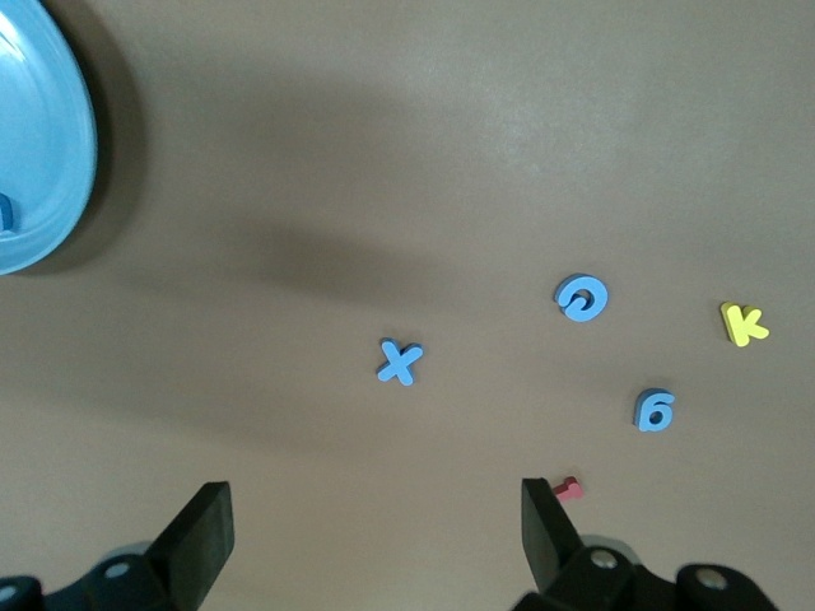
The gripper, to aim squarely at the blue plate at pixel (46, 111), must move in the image up.
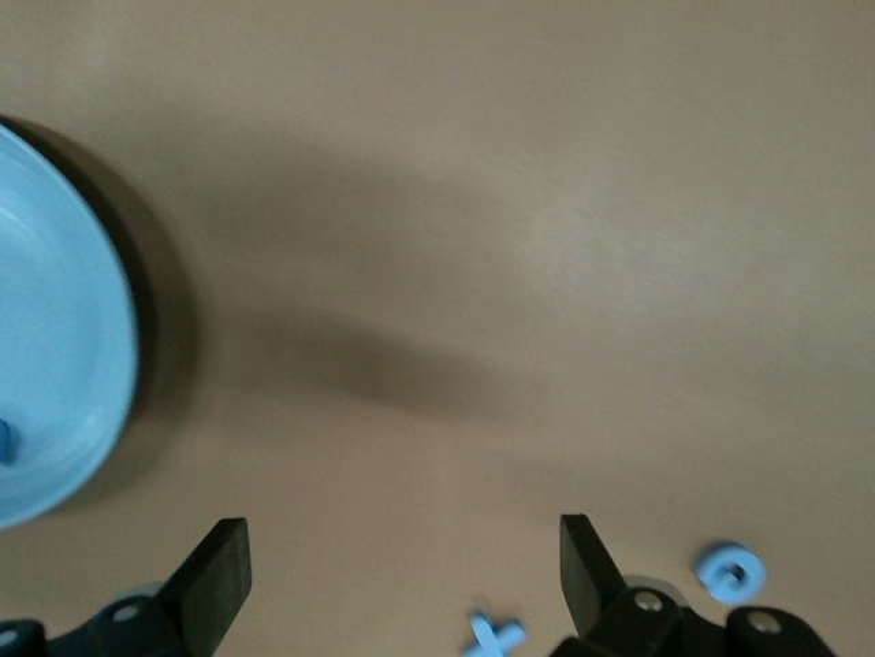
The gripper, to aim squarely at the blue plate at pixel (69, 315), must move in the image up.
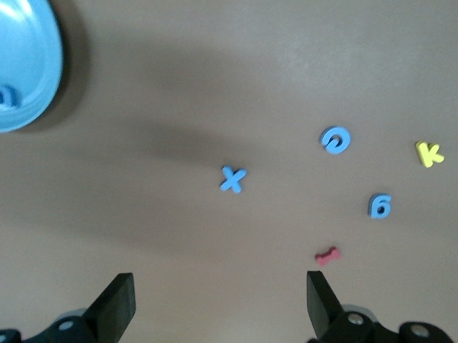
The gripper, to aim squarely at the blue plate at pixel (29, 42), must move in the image up.
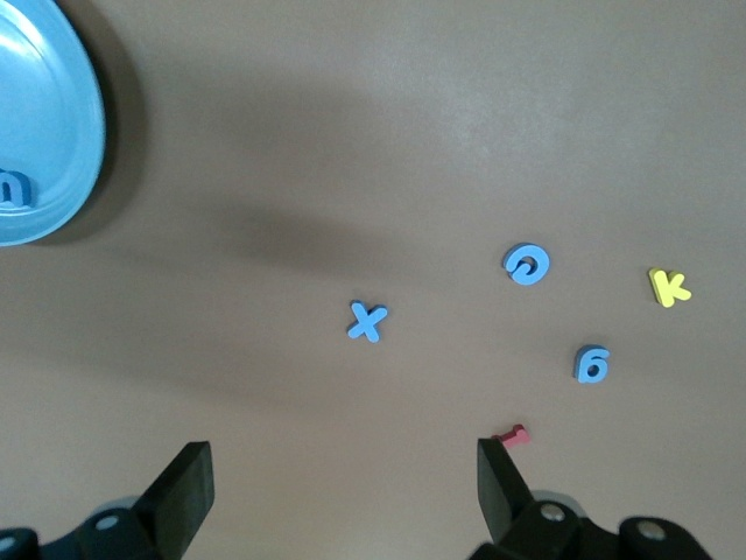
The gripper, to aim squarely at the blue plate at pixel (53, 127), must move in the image up.
